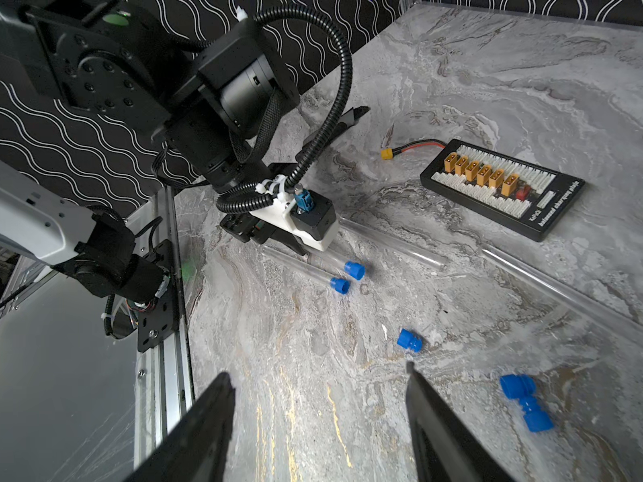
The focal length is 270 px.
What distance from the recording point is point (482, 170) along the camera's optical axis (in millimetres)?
301

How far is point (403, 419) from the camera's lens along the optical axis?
241mm

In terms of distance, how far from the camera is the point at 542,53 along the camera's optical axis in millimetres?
383

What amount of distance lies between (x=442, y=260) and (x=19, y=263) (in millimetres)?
1155

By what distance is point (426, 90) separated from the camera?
0.446 metres

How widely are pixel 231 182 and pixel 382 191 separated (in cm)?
20.9

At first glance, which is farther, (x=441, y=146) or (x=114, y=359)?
(x=114, y=359)

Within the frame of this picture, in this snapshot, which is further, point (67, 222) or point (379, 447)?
point (67, 222)

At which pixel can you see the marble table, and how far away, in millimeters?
(492, 83), 395 millimeters

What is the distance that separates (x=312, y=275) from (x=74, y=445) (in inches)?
15.62

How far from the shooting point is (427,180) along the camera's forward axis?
338 mm

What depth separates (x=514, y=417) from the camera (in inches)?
8.33

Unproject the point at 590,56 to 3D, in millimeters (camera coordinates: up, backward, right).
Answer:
(225, -347, 352)

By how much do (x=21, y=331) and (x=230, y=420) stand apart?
0.837 m

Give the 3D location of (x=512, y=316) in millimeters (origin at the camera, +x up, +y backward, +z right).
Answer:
(-63, -244, 173)

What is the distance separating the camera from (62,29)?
179mm

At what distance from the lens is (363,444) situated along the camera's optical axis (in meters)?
0.244

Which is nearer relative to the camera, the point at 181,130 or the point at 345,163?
the point at 181,130

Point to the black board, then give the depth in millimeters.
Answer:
(504, 187), 283 millimeters
